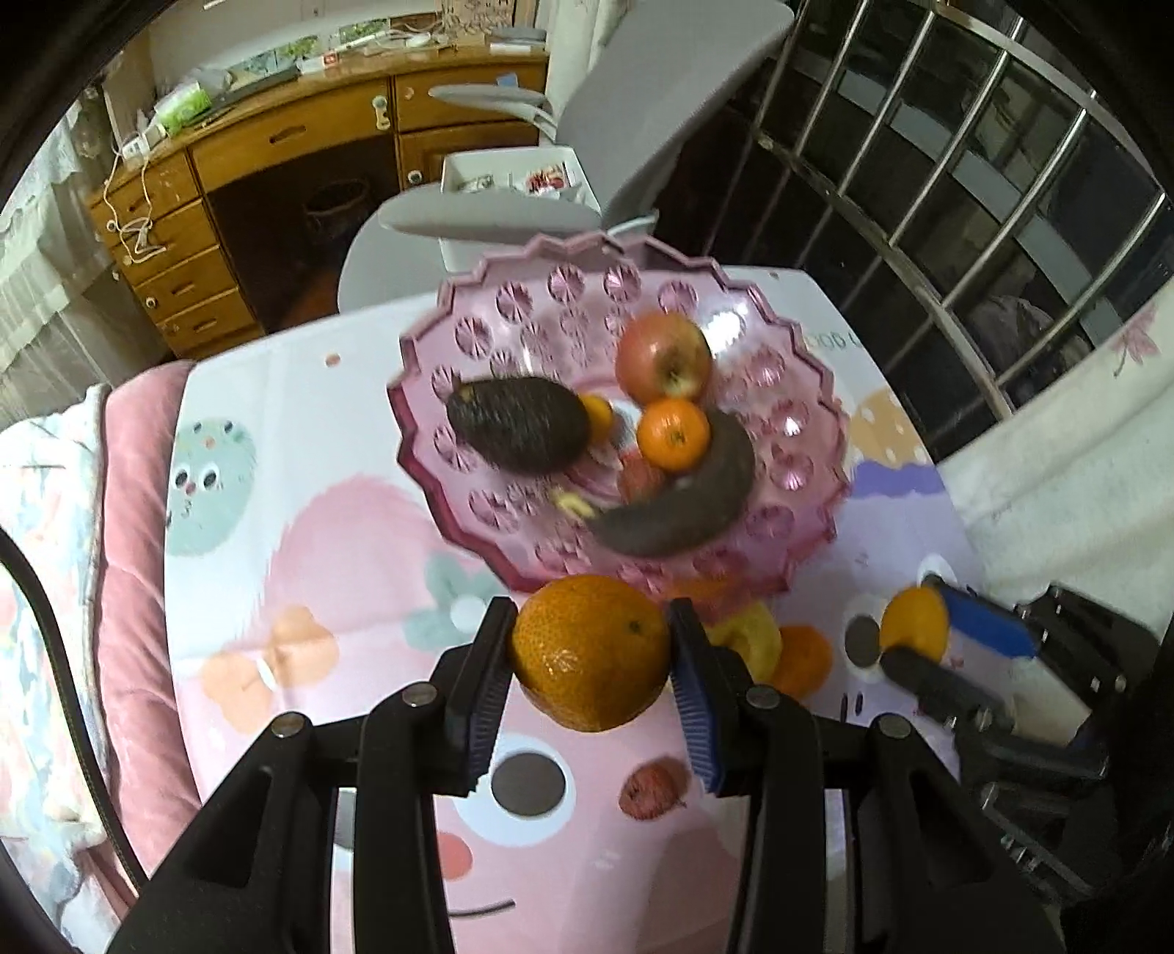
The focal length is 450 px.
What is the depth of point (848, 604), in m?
0.28
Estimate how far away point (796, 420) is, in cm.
27.6
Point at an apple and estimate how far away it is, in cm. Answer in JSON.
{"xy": [664, 357], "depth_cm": 26.4}
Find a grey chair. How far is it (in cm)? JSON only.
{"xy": [646, 132], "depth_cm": 41.3}
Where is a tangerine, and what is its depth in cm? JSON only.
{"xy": [674, 434], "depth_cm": 25.7}
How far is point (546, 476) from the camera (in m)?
0.25
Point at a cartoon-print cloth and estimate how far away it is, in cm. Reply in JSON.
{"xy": [330, 557], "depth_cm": 24.6}
